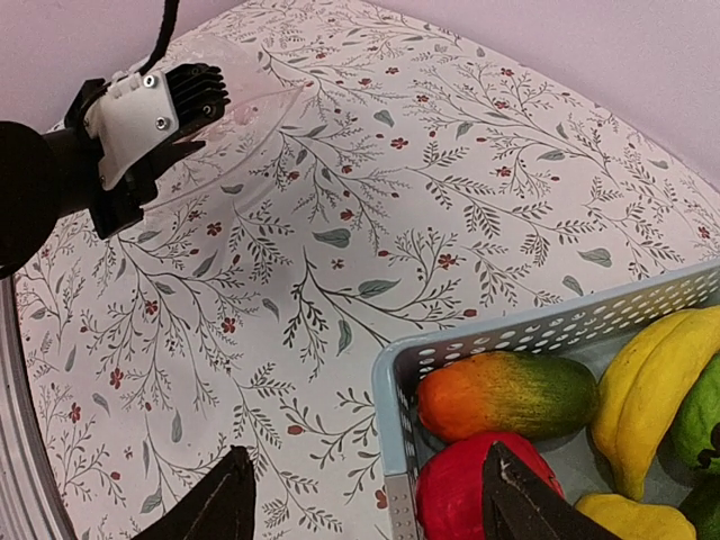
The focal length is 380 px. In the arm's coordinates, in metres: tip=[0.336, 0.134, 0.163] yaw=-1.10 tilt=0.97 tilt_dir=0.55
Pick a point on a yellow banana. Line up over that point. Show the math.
Yellow banana: pixel (653, 383)
Where the gripper would land: (386, 465)
Gap right in the image ≈ 0.153 m
Gap up in the image ≈ 0.022 m
Image right, in the arm's axes = (cos(yaw), sin(yaw)) = (cos(-1.10), sin(-1.10)) = (0.454, -0.891)
Image up, in the arm's axes = (-sin(yaw), cos(yaw)) = (0.891, 0.454)
Move = gap right * image right + gap up * image up = 0.153 * (0.454, -0.891) + 0.022 * (0.891, 0.454) = (0.089, -0.126) m
Target = tip + move = (0.336, 0.134) + (0.089, -0.126) = (0.425, 0.008) m
Length of the move = sqrt(0.089^2 + (-0.126)^2) = 0.154 m
Lined up to begin with (within 0.02 m)? 0.154 >= 0.02, so no
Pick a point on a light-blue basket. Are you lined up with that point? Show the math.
Light-blue basket: pixel (396, 383)
Where the gripper would land: (386, 465)
Gap right in the image ≈ 0.006 m
Gap up in the image ≈ 0.041 m
Image right, in the arm's axes = (cos(yaw), sin(yaw)) = (cos(-1.10), sin(-1.10)) = (0.454, -0.891)
Image up, in the arm's axes = (-sin(yaw), cos(yaw)) = (0.891, 0.454)
Move = gap right * image right + gap up * image up = 0.006 * (0.454, -0.891) + 0.041 * (0.891, 0.454) = (0.039, 0.013) m
Target = tip + move = (0.336, 0.134) + (0.039, 0.013) = (0.375, 0.147) m
Length of the move = sqrt(0.039^2 + 0.013^2) = 0.041 m
Lined up (within 0.02 m)? 0.041 >= 0.02, so no
